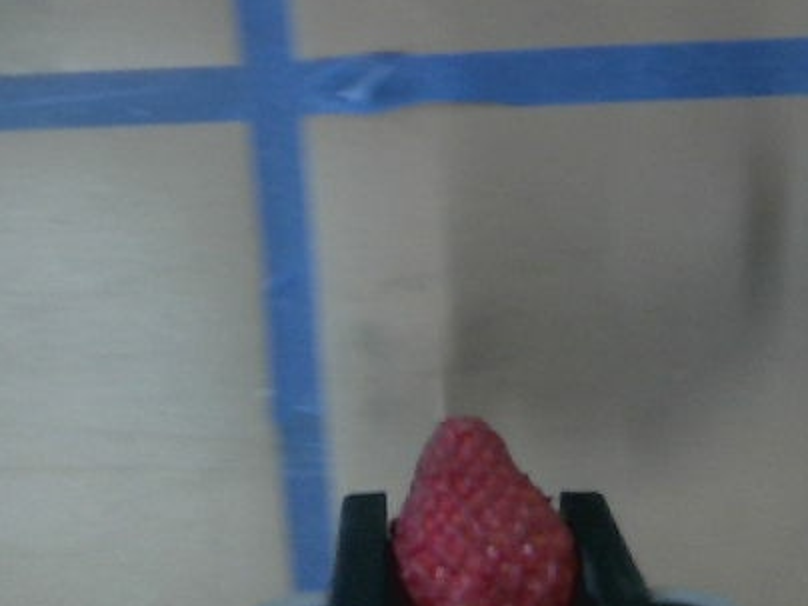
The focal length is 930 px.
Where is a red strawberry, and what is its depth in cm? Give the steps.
Pixel: (487, 563)
Edge pixels: (396, 565), (571, 536)
Span in the image = sqrt((571 - 396)^2 + (565 - 536)^2) = 177 px
Real span ≈ 2.6 cm
Depth = focal length * real span / span in the image = 930 * 2.6 / 177 = 13.7 cm
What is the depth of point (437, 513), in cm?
13.8
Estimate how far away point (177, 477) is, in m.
0.19
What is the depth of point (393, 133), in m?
0.17
